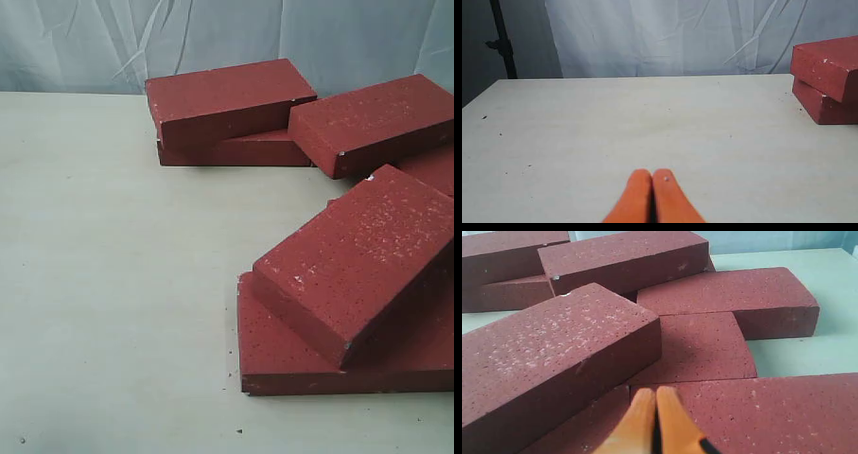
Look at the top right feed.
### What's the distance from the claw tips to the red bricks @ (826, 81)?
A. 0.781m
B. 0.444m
B

